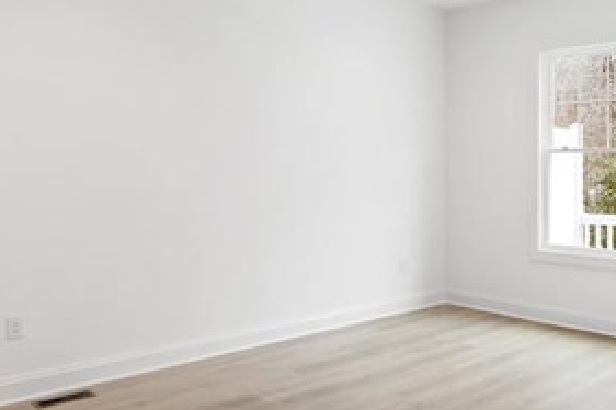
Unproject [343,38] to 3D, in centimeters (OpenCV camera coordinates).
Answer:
(31, -138, 524)

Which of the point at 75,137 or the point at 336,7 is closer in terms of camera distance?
the point at 75,137

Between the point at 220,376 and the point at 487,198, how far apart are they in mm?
2818

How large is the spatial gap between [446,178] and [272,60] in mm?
2147

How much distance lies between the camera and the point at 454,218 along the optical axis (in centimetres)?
598

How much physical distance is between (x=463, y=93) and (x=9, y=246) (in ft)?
12.6

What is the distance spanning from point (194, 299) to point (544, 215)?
287cm

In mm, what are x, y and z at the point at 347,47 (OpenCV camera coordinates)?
(350, -1311, 5267)

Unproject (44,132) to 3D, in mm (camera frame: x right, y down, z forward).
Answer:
(-1441, -423, 3977)

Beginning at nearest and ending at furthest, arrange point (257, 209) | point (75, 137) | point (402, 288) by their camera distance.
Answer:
point (75, 137)
point (257, 209)
point (402, 288)

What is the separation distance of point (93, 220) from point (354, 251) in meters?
2.07

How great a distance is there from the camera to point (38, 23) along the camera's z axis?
3.94 meters

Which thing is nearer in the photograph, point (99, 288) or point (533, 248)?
point (99, 288)

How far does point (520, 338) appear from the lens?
4668mm

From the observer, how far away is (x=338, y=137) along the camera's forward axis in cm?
526

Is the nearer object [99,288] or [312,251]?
[99,288]

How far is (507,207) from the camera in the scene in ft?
17.9

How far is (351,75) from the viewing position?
530cm

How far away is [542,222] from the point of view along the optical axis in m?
5.19

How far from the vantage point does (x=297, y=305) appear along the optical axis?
506cm

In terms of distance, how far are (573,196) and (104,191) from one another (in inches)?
146

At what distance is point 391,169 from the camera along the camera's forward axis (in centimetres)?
561

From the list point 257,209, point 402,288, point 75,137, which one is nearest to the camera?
point 75,137
